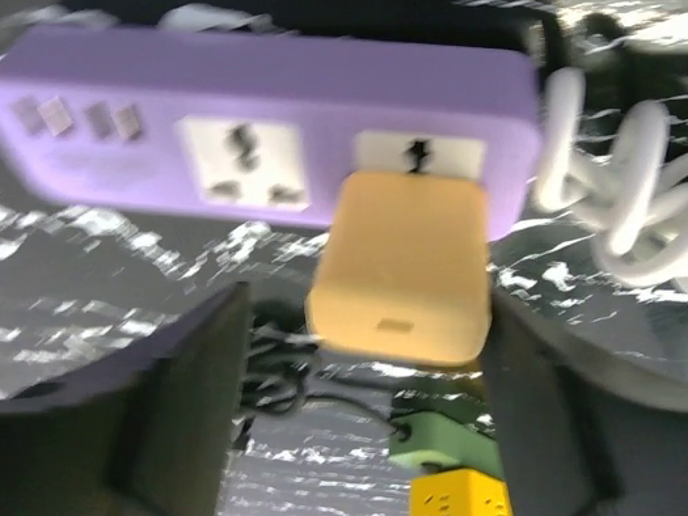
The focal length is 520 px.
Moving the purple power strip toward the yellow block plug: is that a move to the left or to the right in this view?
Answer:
Right.
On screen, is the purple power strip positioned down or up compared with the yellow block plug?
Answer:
Up.
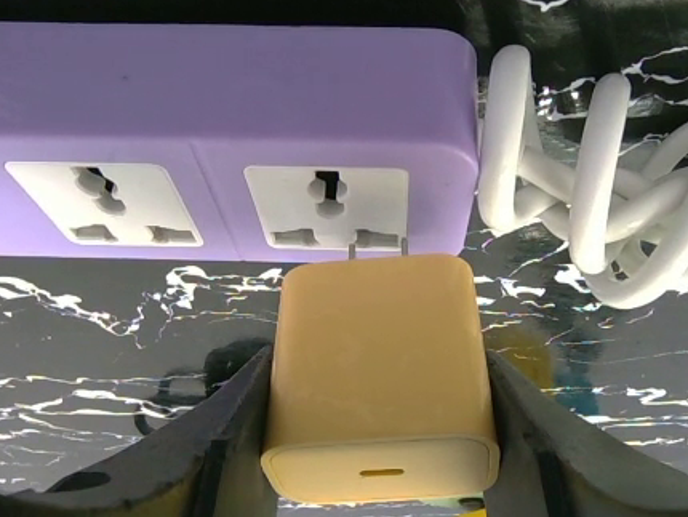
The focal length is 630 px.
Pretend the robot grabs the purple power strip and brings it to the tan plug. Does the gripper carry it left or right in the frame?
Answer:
Right.
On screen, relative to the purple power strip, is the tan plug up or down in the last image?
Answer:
Down.
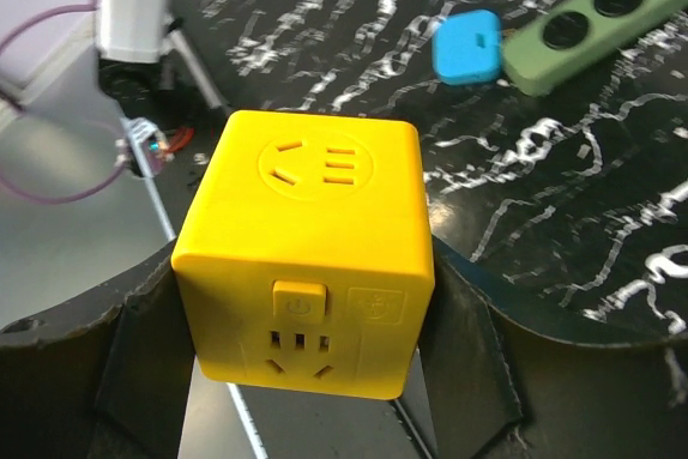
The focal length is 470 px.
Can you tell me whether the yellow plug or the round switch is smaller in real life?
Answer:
The round switch.
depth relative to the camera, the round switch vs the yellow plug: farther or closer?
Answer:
Farther.
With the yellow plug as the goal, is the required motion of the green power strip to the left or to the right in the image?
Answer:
Left.
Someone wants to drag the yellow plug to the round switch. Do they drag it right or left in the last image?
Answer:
Right.
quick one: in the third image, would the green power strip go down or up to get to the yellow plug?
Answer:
Down.
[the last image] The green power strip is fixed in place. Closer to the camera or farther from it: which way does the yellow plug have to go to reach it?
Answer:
Farther.
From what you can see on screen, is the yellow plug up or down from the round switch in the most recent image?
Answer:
Down.
